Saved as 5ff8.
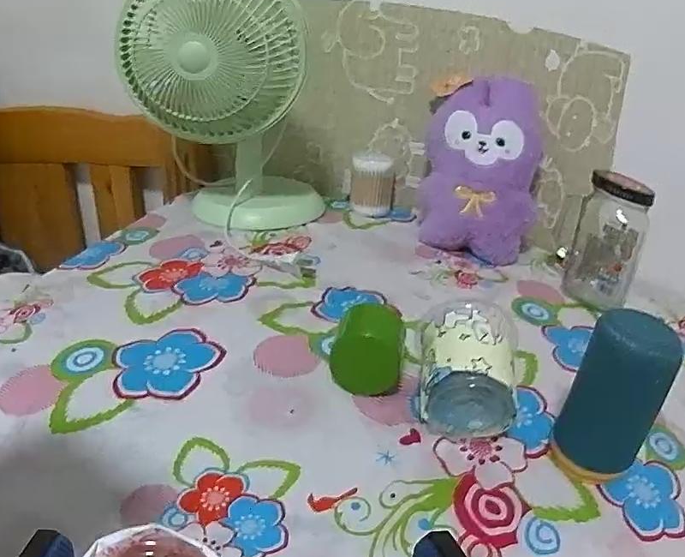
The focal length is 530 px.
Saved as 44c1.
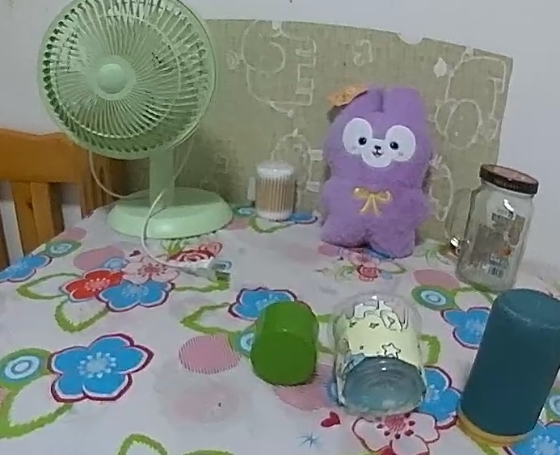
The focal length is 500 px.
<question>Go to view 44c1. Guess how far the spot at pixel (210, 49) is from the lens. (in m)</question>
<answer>0.527</answer>
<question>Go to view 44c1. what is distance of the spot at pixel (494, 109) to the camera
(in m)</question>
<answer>0.630</answer>
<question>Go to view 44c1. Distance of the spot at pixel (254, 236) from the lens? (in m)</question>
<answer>0.653</answer>
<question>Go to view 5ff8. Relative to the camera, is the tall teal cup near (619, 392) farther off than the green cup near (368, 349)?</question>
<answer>no</answer>
